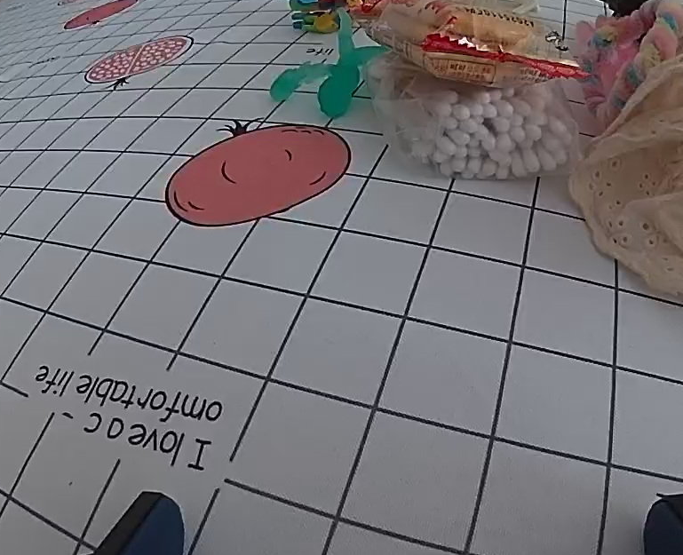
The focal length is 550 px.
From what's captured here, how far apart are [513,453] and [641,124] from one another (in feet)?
0.34

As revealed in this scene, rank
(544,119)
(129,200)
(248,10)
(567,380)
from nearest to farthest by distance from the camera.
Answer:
(567,380), (544,119), (129,200), (248,10)

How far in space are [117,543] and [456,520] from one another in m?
0.07

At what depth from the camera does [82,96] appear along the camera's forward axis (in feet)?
0.95

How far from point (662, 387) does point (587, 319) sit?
0.095 ft

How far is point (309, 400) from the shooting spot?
133 millimetres

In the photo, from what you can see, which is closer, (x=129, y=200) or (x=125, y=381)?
(x=125, y=381)

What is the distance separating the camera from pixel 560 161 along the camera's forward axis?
0.18m

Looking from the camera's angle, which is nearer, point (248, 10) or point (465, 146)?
point (465, 146)

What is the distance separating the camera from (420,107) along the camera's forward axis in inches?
7.18

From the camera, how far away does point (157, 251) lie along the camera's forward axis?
179 mm

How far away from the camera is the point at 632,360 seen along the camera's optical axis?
0.13 meters

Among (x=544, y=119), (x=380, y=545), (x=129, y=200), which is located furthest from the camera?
(x=129, y=200)

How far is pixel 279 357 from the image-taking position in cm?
14.2

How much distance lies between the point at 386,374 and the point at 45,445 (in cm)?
9.7

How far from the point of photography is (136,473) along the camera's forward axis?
12.2 centimetres

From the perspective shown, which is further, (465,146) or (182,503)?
(465,146)

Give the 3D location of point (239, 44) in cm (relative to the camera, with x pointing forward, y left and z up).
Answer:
(30.3, 6.4, 14.0)

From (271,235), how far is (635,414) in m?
0.12

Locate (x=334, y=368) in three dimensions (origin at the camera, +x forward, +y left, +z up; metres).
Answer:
(0.138, 0.002, -0.023)

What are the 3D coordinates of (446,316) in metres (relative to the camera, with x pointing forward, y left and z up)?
(0.146, -0.028, -0.011)

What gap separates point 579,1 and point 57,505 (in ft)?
1.38

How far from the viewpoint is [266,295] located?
159mm
